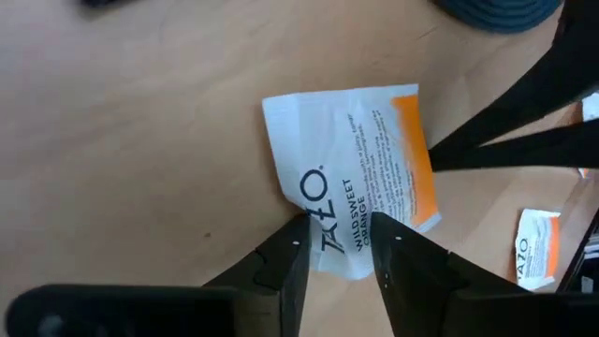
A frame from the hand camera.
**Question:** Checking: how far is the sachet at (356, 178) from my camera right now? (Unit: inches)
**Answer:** It's about 3.8 inches away.

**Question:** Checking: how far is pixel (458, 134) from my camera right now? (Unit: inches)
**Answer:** It's about 5.2 inches away.

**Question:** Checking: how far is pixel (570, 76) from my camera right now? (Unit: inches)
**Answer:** It's about 4.2 inches away.

